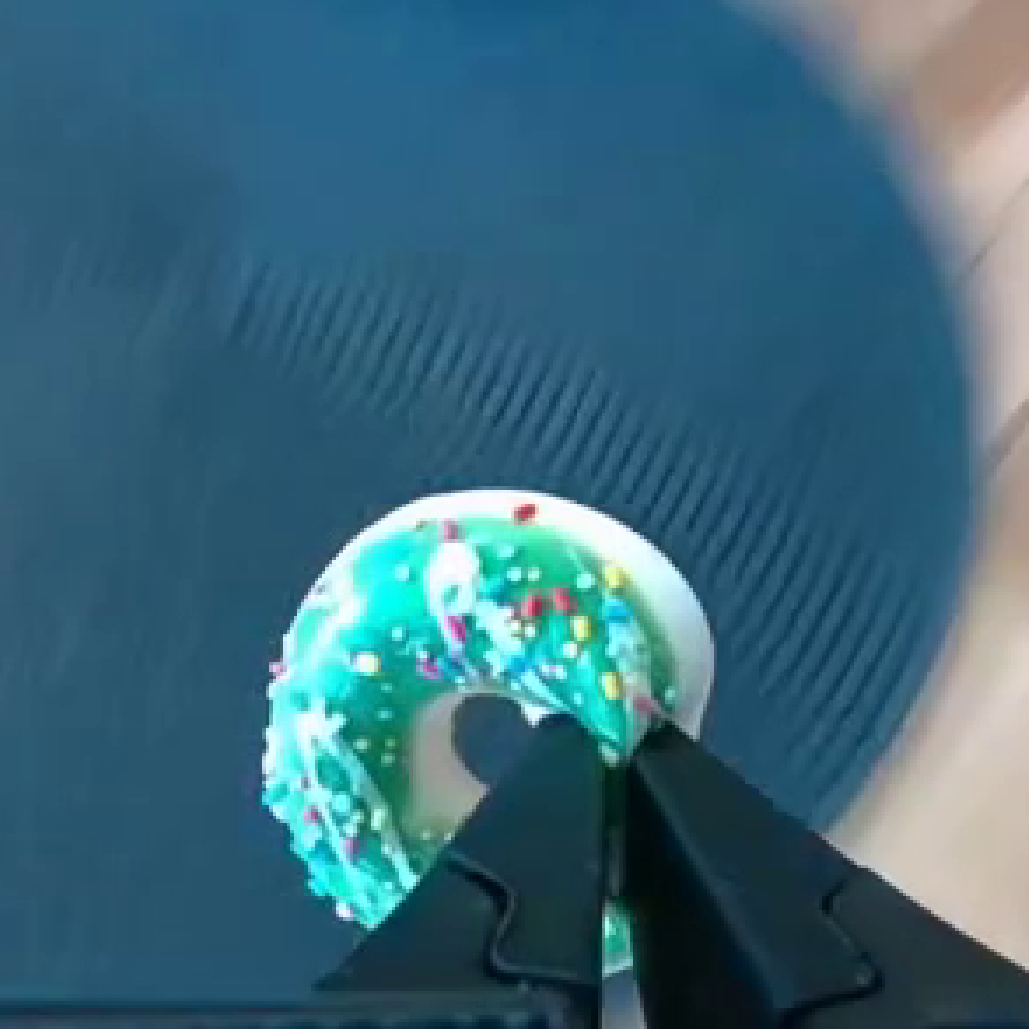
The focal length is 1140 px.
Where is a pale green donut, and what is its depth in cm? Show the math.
Position in the image: (495, 593)
Opposite edges: (267, 788), (657, 553)
Span in pixels = √((657 - 267)² + (788 - 553)²) = 455 px
Actual span ≈ 5.0 cm
Distance from the camera = focal length × actual span / span in pixels = 1140 × 5.0 / 455 = 12.5 cm
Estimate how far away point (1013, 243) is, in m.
0.31
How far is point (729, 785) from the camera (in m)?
0.09
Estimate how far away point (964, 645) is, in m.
0.25
